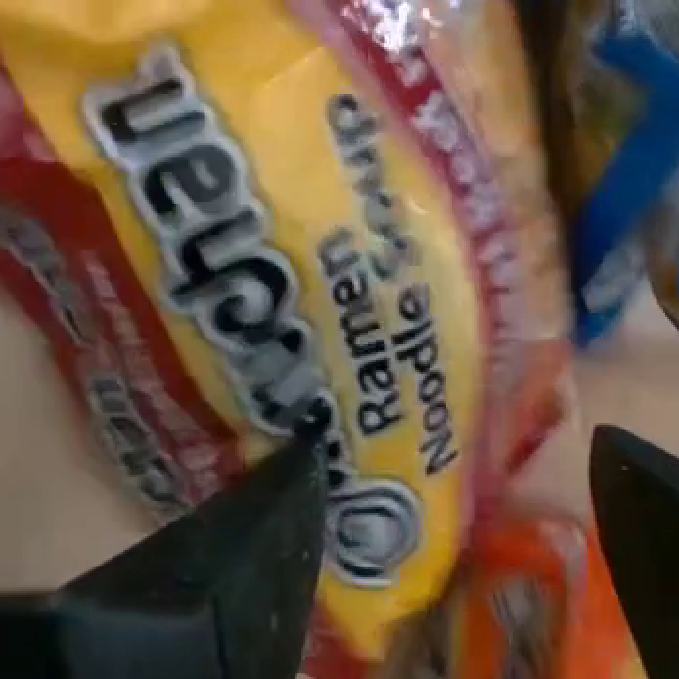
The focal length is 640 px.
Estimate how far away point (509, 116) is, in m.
0.12
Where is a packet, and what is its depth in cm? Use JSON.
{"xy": [231, 175], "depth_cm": 8.2}
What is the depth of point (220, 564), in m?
0.06
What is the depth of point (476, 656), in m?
0.16
